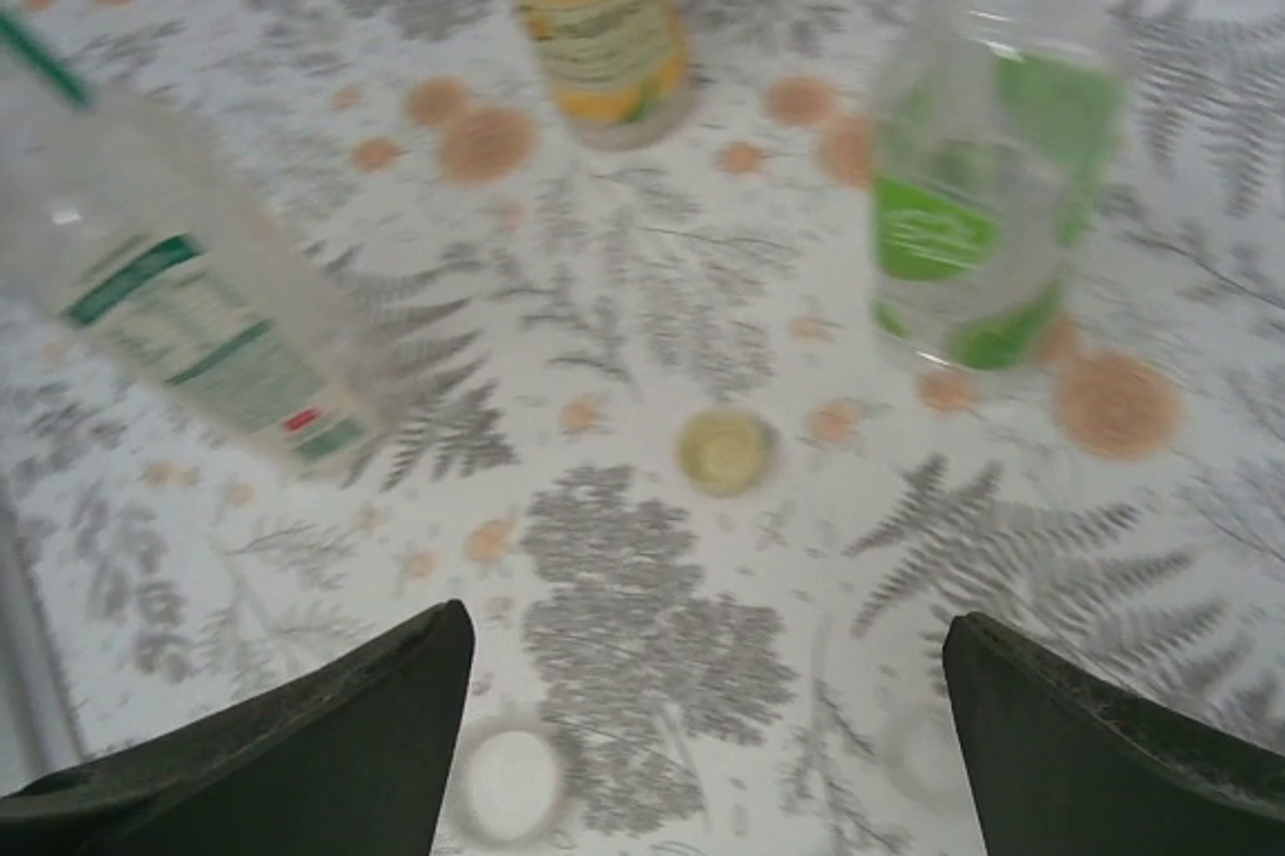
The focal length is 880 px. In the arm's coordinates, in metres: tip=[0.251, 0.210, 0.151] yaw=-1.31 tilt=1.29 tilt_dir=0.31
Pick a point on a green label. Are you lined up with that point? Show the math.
Green label: at (930, 236)
Where the gripper would land, going straight down: (780, 754)
Error right in the image ≈ 0.052 m
Error up in the image ≈ 0.125 m
Image right, in the arm's axes = (cos(yaw), sin(yaw)) = (cos(-1.31), sin(-1.31)) = (0.258, -0.966)
Image up, in the arm's axes = (-sin(yaw), cos(yaw)) = (0.966, 0.258)
Move = error right × image right + error up × image up = 0.052 × (0.258, -0.966) + 0.125 × (0.966, 0.258) = (0.134, -0.018) m
Target = tip + move = (0.251, 0.210) + (0.134, -0.018) = (0.385, 0.192) m
Length of the move = √(0.134² + (-0.018)²) = 0.135 m
Lined up (within 0.02 m)? 0.135 ≥ 0.02, so no
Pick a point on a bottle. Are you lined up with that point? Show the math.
Bottle: at (1001, 96)
Where the gripper would land, going straight down: (780, 754)
Error right in the image ≈ 0.066 m
Error up in the image ≈ 0.127 m
Image right, in the arm's axes = (cos(yaw), sin(yaw)) = (cos(-1.31), sin(-1.31)) = (0.258, -0.966)
Image up, in the arm's axes = (-sin(yaw), cos(yaw)) = (0.966, 0.258)
Move = error right × image right + error up × image up = 0.066 × (0.258, -0.966) + 0.127 × (0.966, 0.258) = (0.140, -0.031) m
Target = tip + move = (0.251, 0.210) + (0.140, -0.031) = (0.391, 0.179) m
Length of the move = √(0.140² + (-0.031)²) = 0.143 m
Lined up (within 0.02 m)? 0.143 ≥ 0.02, so no
